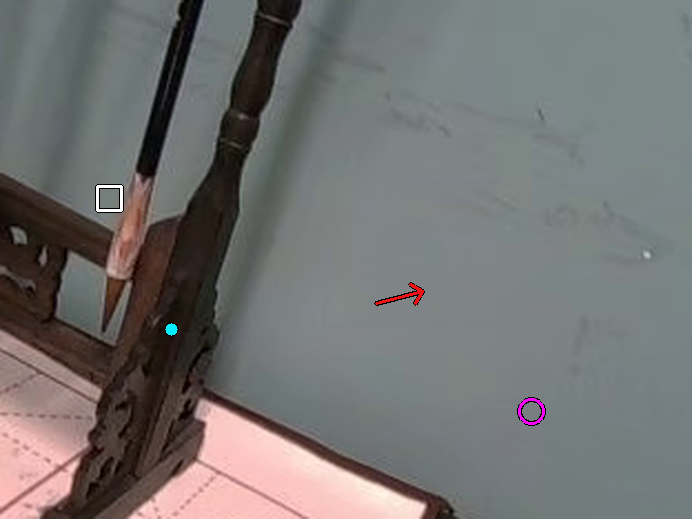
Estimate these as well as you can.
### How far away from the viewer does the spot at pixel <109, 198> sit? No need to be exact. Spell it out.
Forty-four centimetres

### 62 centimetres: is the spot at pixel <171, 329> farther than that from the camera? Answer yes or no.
No

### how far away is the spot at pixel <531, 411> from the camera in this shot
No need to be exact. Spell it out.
Forty centimetres

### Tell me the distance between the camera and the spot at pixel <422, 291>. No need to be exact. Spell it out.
Forty-one centimetres

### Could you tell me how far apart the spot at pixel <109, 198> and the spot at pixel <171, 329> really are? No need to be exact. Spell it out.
Sixteen centimetres

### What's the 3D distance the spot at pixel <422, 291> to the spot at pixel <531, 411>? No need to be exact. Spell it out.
Eight centimetres

